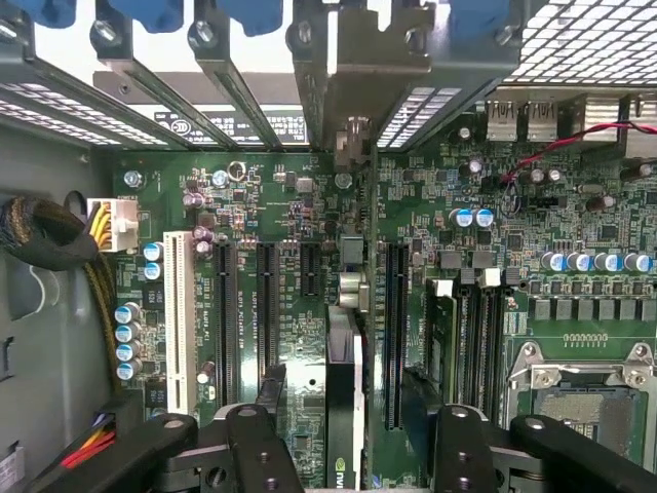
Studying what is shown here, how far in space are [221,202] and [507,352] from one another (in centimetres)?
15.8

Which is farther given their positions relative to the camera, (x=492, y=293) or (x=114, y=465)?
(x=492, y=293)

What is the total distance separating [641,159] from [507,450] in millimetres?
164

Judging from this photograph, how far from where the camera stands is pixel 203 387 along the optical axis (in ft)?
0.648

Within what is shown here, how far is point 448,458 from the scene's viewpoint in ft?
0.266

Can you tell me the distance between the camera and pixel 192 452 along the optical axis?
8.6cm

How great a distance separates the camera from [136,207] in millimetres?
190

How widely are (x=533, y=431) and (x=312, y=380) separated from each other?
122 millimetres

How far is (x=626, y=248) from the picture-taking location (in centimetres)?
19.5

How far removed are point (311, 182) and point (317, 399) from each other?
0.106 m

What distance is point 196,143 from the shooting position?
17.6 centimetres

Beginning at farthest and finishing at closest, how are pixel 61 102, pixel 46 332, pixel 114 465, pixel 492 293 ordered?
pixel 492 293 → pixel 46 332 → pixel 61 102 → pixel 114 465

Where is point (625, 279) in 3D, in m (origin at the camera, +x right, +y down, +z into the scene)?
(0.146, 0.014, 0.196)

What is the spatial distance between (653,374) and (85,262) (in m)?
0.264

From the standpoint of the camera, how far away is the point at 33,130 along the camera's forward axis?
0.471 ft

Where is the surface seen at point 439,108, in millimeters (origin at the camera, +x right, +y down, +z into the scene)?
(33, -41, 117)

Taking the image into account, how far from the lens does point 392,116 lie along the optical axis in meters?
0.125

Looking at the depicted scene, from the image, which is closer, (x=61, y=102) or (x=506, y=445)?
(x=506, y=445)

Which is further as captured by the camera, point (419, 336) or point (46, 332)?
point (419, 336)

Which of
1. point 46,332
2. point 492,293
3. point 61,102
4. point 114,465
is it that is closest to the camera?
point 114,465

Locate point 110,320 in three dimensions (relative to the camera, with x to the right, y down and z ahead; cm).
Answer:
(-10.5, 3.4, 19.3)

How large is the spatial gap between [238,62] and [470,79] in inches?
2.07

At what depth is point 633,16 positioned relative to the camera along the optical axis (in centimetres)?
10.1
